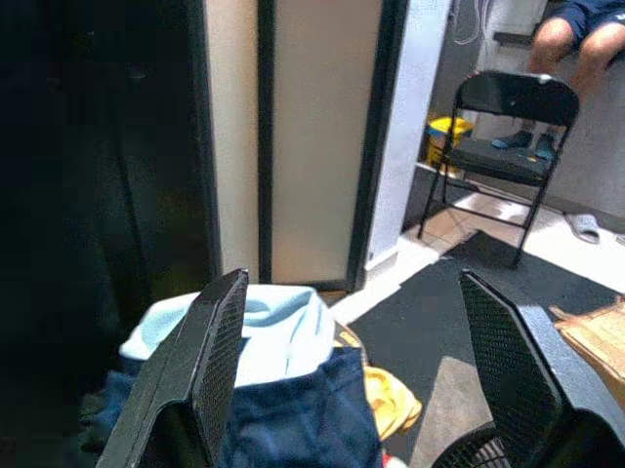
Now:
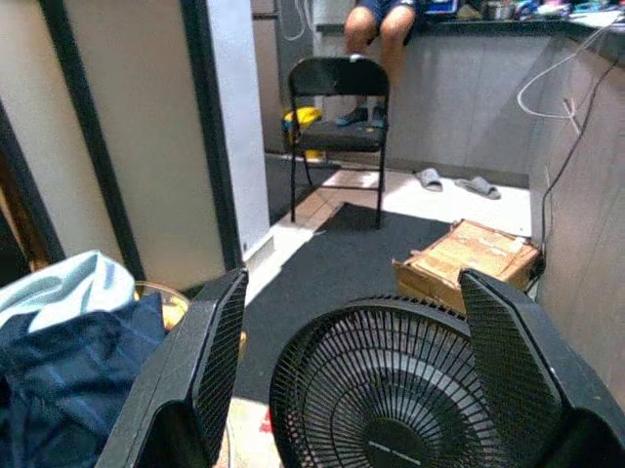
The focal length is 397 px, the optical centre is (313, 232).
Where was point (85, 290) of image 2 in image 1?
[294, 326]
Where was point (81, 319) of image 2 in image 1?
[302, 381]
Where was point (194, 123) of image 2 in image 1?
[360, 122]
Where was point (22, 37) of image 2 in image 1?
[232, 15]
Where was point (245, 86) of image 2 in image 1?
[419, 92]
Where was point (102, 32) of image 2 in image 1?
[300, 18]
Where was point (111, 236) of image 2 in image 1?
[254, 217]
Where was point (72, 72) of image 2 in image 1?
[263, 54]
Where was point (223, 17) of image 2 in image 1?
[420, 16]
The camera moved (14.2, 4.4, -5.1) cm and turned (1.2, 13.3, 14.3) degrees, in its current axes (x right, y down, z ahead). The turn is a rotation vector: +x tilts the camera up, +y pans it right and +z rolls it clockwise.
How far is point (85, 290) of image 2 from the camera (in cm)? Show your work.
Same point in image 1: (294, 326)
Lens distortion: small
Corrected for the turn = (294, 326) rotated by (-1.2, -13.3, -14.3) degrees = (226, 352)
Disparity in x = 226 − 85 = 141 px
Pixels from centre = 226 − 313 = -87 px
Depth = (focal length × move right − pixels from centre × move ahead) ÷ disparity = (397 × 14.2 − (-87) × (-5.1)) ÷ 141 = (5637.4 − 443.7) ÷ 141 = 5193.7 ÷ 141 = 36.8 cm
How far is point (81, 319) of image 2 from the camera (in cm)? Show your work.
Same point in image 1: (302, 381)
Lens distortion: small
Corrected for the turn = (302, 381) rotated by (-1.2, -13.3, -14.3) degrees = (248, 404)
Disparity in x = 248 − 81 = 167 px
Pixels from centre = 248 − 313 = -65 px
Depth = (focal length × move right − pixels from centre × move ahead) ÷ disparity = (397 × 14.2 − (-65) × (-5.1)) ÷ 167 = (5637.4 − 331.5) ÷ 167 = 5305.9 ÷ 167 = 31.8 cm
